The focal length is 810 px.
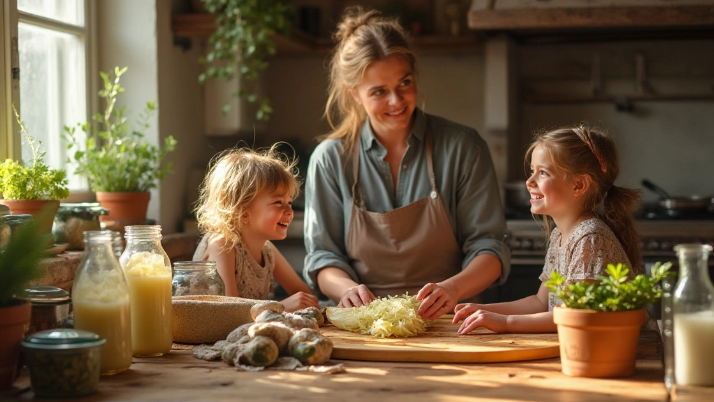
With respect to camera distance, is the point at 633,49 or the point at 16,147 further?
the point at 633,49

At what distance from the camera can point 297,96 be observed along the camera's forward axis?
4613 millimetres

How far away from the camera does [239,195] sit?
7.33 feet

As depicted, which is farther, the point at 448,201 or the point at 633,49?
the point at 633,49

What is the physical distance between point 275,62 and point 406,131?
222 centimetres

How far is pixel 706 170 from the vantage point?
435 cm

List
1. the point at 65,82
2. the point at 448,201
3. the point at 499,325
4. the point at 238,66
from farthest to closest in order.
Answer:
the point at 238,66 → the point at 65,82 → the point at 448,201 → the point at 499,325

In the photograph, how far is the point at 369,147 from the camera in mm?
2553

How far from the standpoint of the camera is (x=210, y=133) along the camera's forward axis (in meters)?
3.90

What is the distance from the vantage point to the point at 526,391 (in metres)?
1.28

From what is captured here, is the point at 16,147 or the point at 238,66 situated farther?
the point at 238,66

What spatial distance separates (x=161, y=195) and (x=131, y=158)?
0.40 m

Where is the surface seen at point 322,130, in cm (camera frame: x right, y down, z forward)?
(-20, -40, 460)

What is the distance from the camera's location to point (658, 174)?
4.40 meters

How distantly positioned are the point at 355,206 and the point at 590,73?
2.41 m

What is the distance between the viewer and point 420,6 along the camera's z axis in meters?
4.45

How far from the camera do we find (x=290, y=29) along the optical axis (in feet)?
12.3

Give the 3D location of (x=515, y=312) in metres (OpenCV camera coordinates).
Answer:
(0.39, 0.27, 1.98)

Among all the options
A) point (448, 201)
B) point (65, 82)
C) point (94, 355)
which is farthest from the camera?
point (65, 82)

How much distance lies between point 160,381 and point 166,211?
7.14ft

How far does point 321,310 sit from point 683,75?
3139 mm

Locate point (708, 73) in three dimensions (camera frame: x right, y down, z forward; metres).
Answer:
(1.87, -0.68, 4.30)

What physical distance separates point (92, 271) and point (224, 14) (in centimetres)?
225
